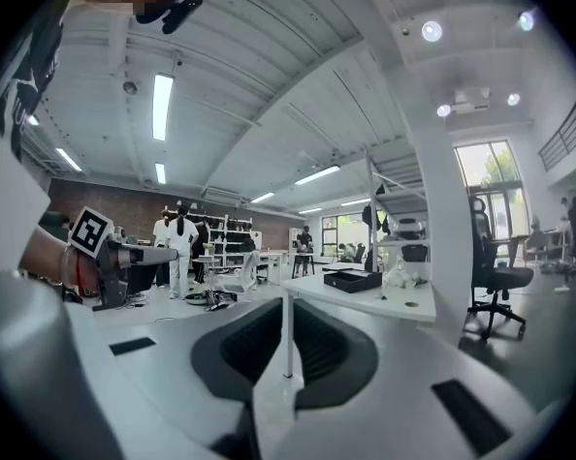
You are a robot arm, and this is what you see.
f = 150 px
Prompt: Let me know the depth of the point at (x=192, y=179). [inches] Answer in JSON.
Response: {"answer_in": 155.3}

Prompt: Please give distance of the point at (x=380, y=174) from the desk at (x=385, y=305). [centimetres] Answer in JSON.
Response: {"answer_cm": 115.4}

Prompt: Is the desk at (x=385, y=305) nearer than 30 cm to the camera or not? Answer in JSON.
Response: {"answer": false}

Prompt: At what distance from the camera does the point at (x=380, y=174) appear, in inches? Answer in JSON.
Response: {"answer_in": 45.5}

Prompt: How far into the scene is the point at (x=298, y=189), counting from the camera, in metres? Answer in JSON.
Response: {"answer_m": 4.984}

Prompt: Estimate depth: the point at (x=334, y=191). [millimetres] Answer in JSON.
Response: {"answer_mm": 5041}

